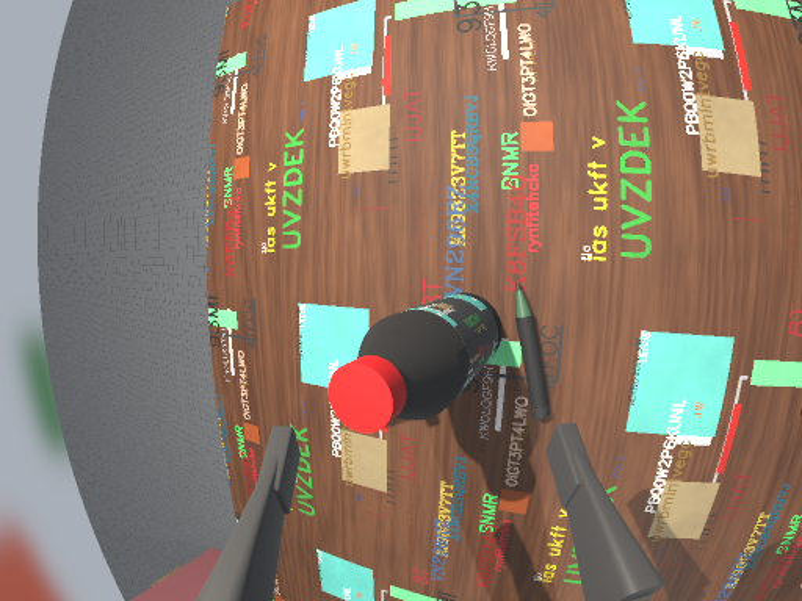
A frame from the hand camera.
| TCP lateral offset to the bottle | 2 millimeters left |
| the marker along-axis offset from the jaw tips | 117 millimeters |
| lateral correction for the marker | 81 millimeters right |
| lateral correction for the spot at pixel 325,288 | 73 millimeters left |
